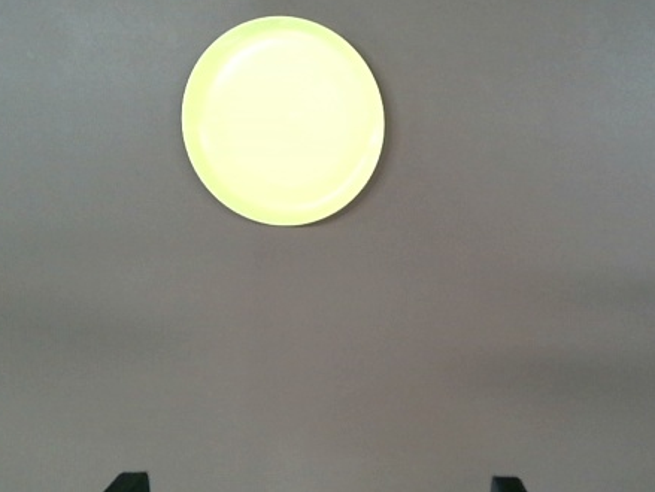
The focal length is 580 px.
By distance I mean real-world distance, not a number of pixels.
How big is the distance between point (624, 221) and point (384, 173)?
236 mm

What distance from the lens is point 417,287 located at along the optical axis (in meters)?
0.57

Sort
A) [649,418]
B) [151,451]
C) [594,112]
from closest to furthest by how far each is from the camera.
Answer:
[594,112] < [649,418] < [151,451]

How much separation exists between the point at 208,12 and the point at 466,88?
0.25 m

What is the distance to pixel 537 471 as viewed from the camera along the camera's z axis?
596 mm

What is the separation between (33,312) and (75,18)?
11.61 inches

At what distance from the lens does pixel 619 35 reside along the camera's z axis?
0.51m

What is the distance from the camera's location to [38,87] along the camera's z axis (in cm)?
57.3

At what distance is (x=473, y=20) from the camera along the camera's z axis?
0.52 m

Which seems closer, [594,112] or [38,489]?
[594,112]

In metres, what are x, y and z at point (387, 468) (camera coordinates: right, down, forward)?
(0.065, 0.243, 0.612)

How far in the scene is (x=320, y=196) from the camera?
559 mm

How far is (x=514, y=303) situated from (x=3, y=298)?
1.724ft

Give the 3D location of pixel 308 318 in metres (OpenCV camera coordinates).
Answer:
(-0.019, 0.074, 0.589)

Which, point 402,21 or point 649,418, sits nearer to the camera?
point 402,21

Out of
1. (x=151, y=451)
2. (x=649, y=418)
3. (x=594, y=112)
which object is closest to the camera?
(x=594, y=112)

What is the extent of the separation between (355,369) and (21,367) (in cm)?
35.9

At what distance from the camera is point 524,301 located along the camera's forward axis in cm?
56.4

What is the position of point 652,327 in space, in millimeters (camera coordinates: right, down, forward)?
(328, 82, 555)

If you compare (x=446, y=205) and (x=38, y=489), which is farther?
(x=38, y=489)

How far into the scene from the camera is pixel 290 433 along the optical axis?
2.018ft

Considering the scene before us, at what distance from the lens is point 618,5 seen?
0.51 meters

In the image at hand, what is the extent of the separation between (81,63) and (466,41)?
1.175ft
